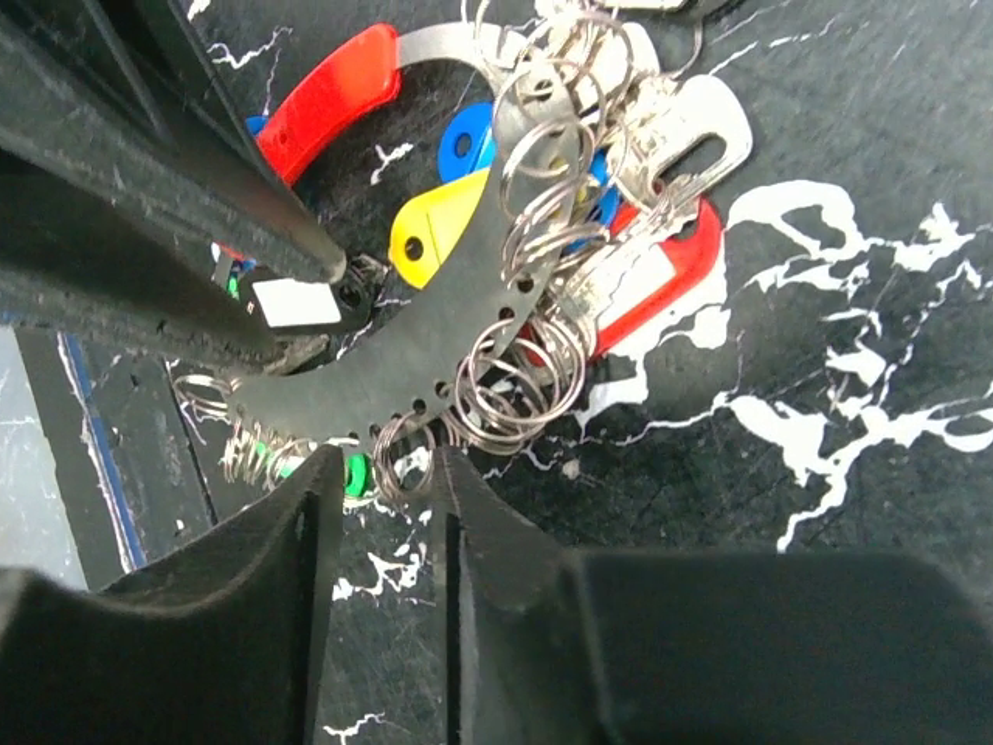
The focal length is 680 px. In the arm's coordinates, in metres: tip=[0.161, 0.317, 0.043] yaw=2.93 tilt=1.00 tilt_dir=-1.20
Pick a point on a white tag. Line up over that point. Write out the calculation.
White tag: pixel (295, 301)
Going straight down, the gripper lands at: (460, 440)
Gap right in the picture ≈ -0.051 m
Gap up in the picture ≈ 0.036 m
Picture right, in the arm's axes = (cos(yaw), sin(yaw)) = (cos(2.93), sin(2.93)) = (-0.978, 0.210)
Picture up, in the arm's axes = (-sin(yaw), cos(yaw)) = (-0.210, -0.978)
Move = gap right × picture right + gap up × picture up = -0.051 × (-0.978, 0.210) + 0.036 × (-0.210, -0.978) = (0.042, -0.046) m
Target = tip + move = (0.161, 0.317) + (0.042, -0.046) = (0.203, 0.271) m
Length of the move = √(0.042² + (-0.046)²) = 0.062 m
Already lined up (within 0.02 m)? 0.062 ≥ 0.02, so no
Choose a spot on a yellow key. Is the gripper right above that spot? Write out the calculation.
Yellow key: pixel (433, 218)
Going straight down, the gripper lands at: (460, 440)
Gap right in the picture ≈ 0.003 m
Gap up in the picture ≈ 0.054 m
Picture right, in the arm's axes = (cos(yaw), sin(yaw)) = (cos(2.93), sin(2.93)) = (-0.978, 0.210)
Picture up, in the arm's axes = (-sin(yaw), cos(yaw)) = (-0.210, -0.978)
Move = gap right × picture right + gap up × picture up = 0.003 × (-0.978, 0.210) + 0.054 × (-0.210, -0.978) = (-0.014, -0.052) m
Target = tip + move = (0.161, 0.317) + (-0.014, -0.052) = (0.147, 0.265) m
Length of the move = √((-0.014)² + (-0.052)²) = 0.054 m
Lined up (within 0.02 m)? 0.054 ≥ 0.02, so no
